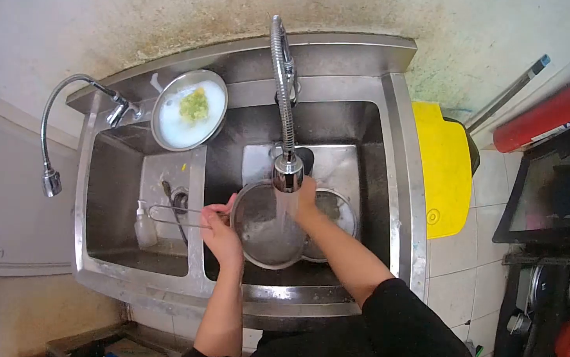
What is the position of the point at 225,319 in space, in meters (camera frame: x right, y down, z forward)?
(-0.097, 0.228, 0.333)

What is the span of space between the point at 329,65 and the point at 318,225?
1.126ft

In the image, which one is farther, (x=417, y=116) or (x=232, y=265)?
(x=417, y=116)

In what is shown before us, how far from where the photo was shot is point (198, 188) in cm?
51.4

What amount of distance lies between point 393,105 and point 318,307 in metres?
0.467

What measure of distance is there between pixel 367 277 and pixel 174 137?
465 mm

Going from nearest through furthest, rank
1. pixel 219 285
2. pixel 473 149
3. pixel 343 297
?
pixel 219 285 < pixel 343 297 < pixel 473 149

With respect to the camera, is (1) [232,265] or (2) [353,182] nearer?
(1) [232,265]

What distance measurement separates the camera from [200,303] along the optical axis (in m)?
0.448

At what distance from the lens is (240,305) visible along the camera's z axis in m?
0.370

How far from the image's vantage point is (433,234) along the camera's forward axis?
2.154 feet

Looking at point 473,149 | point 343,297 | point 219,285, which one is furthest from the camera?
point 473,149

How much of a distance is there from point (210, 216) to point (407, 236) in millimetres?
382

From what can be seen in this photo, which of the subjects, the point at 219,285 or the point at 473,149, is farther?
the point at 473,149

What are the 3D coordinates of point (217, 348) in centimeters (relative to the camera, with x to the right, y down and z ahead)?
(-11.1, 27.8, 31.0)

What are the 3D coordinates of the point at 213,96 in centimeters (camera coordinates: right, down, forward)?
(-15.6, -18.0, 48.9)

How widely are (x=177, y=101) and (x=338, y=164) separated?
0.537 metres

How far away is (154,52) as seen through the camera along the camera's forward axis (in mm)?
441

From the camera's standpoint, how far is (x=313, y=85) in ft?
1.757

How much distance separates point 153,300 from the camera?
1.514ft

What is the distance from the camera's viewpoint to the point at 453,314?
109.9 cm

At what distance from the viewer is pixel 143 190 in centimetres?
84.2

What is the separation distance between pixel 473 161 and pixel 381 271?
0.588 meters
